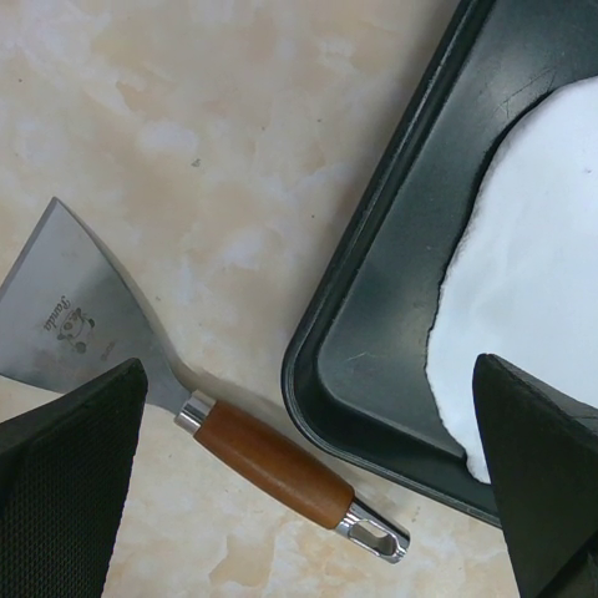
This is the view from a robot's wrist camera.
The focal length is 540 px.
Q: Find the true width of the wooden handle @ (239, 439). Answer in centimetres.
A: Close to 2.4 centimetres.
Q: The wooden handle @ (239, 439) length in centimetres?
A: Around 7.6 centimetres, longest side.
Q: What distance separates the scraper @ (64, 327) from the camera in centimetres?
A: About 24.8 centimetres from the camera.
